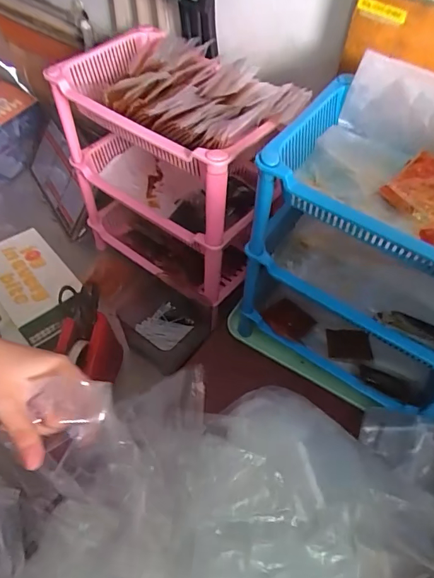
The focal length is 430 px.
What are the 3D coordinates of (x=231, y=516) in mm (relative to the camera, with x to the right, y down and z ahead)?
(15, 239, 454)

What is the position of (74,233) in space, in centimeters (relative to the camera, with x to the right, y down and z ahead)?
(-28.4, -11.1, 86.3)

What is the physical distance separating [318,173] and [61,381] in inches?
13.55

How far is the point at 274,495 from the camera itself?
0.46 m

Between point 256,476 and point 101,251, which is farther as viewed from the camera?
point 101,251

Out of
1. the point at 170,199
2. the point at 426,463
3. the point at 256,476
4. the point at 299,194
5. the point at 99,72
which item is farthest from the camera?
the point at 170,199

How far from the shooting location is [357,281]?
561mm

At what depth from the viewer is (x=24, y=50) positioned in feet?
3.30

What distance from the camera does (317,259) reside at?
0.59 meters

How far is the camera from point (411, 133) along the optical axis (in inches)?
19.18

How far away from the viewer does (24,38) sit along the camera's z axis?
981 millimetres

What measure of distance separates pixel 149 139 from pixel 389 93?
27.6 cm

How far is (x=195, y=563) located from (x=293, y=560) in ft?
0.34

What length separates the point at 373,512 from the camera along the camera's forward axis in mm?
470

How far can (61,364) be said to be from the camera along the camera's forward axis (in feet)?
1.11

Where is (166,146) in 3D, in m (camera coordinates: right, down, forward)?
(-0.060, -0.170, 0.517)

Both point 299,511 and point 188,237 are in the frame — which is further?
point 188,237

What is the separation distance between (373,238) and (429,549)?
1.127 feet

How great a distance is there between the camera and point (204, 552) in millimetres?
460

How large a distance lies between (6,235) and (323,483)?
23.93 inches

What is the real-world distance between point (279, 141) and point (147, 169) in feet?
1.30

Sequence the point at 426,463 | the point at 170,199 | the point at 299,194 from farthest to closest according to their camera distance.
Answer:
the point at 170,199
the point at 426,463
the point at 299,194

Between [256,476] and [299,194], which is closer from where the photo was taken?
[299,194]
